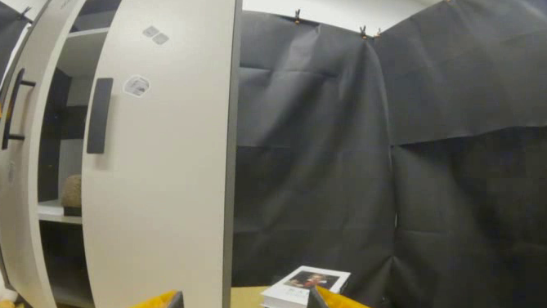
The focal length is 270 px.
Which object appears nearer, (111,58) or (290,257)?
(111,58)

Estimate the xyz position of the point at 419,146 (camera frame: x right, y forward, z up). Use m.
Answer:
(0.599, 0.954, 0.055)

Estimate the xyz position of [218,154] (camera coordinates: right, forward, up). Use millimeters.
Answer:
(-92, 437, 1)

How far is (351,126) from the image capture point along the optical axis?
110.2 cm

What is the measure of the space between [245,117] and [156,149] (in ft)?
1.99

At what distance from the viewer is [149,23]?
403 millimetres

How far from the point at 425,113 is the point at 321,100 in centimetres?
44.0

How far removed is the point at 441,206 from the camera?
2.783ft

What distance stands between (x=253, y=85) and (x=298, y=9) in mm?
615

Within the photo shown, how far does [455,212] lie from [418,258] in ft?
0.97

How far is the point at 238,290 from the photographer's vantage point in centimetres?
80.5

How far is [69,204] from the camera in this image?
13.74 inches

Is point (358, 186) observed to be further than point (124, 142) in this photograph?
Yes

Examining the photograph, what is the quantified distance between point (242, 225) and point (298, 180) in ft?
0.96

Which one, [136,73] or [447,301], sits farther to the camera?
[447,301]

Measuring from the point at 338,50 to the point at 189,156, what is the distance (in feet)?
3.38

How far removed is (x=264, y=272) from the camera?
37.81 inches

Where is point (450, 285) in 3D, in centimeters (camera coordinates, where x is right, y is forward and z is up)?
(72.4, 72.2, -52.9)

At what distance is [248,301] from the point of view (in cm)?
67.3

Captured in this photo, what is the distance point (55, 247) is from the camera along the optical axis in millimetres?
502

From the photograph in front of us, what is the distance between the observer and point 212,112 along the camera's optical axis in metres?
0.44
